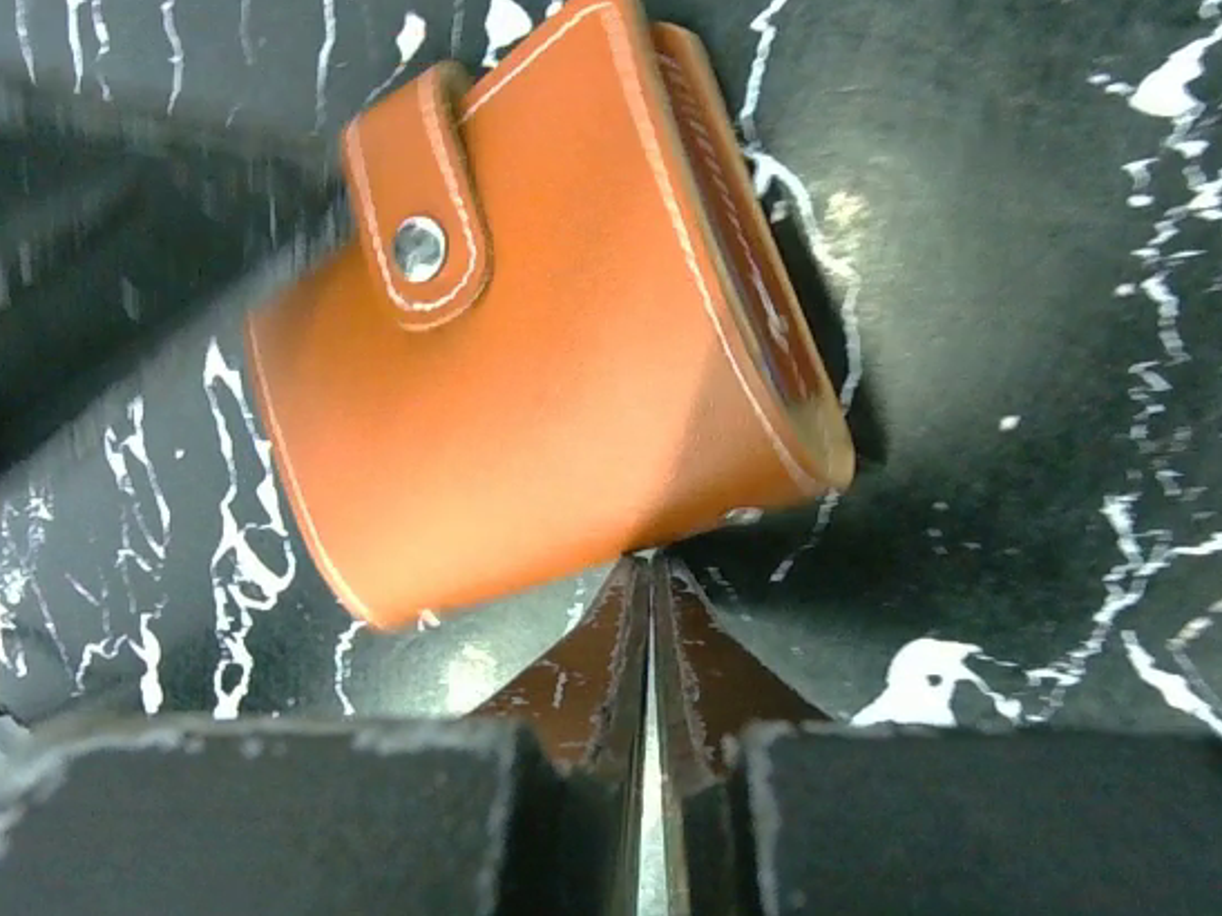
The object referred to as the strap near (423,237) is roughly 1.4 inches long.
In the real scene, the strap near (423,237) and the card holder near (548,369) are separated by 1.2 inches, point to point.
